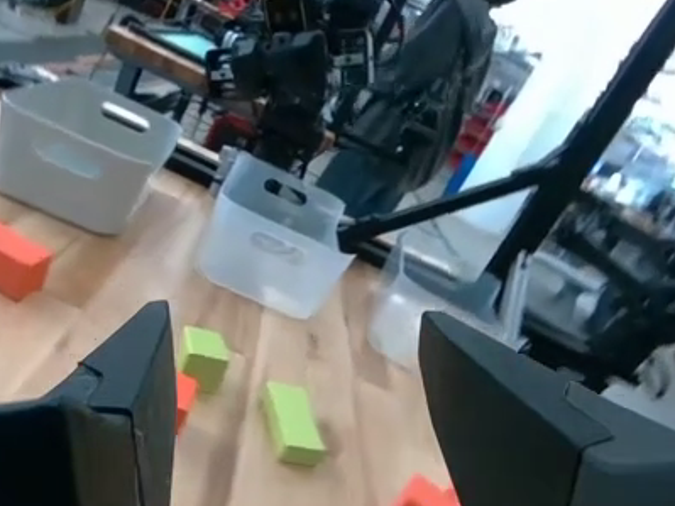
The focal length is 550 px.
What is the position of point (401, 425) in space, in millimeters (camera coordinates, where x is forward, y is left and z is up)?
(461, -52, -143)

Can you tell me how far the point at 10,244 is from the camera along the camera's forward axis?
1.155 ft

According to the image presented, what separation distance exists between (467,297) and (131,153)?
46.4 cm

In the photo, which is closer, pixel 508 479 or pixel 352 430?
pixel 508 479

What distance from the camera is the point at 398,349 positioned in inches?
21.83

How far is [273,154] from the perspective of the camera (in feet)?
2.33

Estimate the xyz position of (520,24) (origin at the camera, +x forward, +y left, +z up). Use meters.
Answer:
(3.863, -1.252, 1.579)

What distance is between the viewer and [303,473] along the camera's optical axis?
35.3 cm

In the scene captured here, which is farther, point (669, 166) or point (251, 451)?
point (669, 166)

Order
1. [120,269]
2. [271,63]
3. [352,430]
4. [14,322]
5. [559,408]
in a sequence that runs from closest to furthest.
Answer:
[559,408], [14,322], [352,430], [120,269], [271,63]

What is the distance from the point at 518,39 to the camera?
12.741ft

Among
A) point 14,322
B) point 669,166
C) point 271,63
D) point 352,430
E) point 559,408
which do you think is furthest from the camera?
point 669,166

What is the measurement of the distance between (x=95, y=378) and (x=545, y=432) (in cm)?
5.7

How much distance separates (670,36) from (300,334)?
0.57 metres

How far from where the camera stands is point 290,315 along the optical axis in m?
0.53

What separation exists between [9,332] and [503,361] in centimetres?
33.2

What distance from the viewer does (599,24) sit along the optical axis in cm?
365.6

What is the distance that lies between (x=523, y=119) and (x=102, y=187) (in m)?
3.81

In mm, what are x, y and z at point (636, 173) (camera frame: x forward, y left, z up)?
(3702, -1929, 517)

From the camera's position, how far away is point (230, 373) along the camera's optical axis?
406 mm

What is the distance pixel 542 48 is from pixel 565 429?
4.22 metres

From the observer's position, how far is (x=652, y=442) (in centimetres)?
6.5

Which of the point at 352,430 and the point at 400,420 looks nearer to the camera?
the point at 352,430
